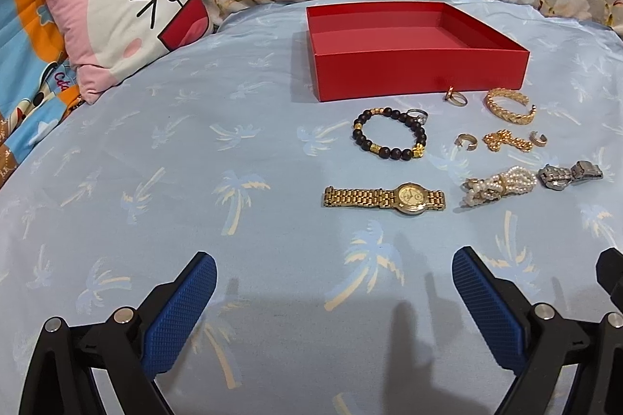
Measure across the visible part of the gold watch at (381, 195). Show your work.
Actual size ≈ 7.7 cm
Endpoints: (324, 190), (445, 202)
Size in pixels = √((445 - 324)² + (202 - 190)²) = 122 px
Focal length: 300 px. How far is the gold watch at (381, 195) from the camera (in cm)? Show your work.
Distance = focal length × actual size / size in pixels = 300 × 7.7 / 122 = 18.9 cm
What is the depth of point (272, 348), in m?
0.119
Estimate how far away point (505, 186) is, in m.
0.171
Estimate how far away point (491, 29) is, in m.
0.320
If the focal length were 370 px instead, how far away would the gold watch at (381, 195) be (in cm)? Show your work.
Distance = focal length × actual size / size in pixels = 370 × 7.7 / 122 = 23.4 cm
